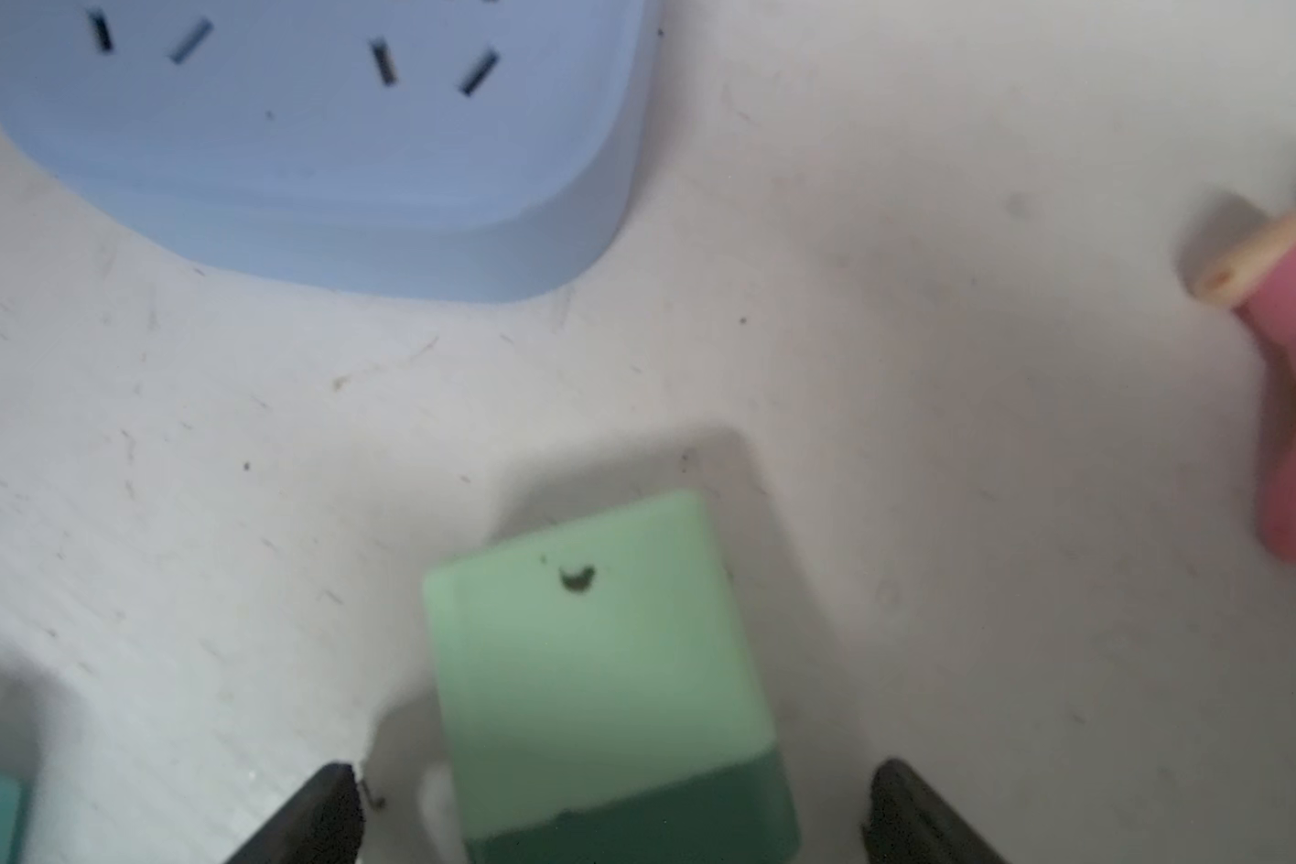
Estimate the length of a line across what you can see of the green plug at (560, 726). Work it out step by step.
Real span ≈ 4.0 cm
Edges: (448, 757), (757, 674)
Span in pixels = √((757 − 448)² + (757 − 674)²) = 320 px
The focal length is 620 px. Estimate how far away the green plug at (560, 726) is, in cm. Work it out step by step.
Depth = focal length × real span / span in pixels = 620 × 4.0 / 320 = 7.8 cm
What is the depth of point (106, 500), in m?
0.107
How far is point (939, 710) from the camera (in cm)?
9.9
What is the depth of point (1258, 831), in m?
0.095
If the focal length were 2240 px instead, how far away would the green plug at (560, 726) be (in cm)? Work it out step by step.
Depth = focal length × real span / span in pixels = 2240 × 4.0 / 320 = 28.0 cm
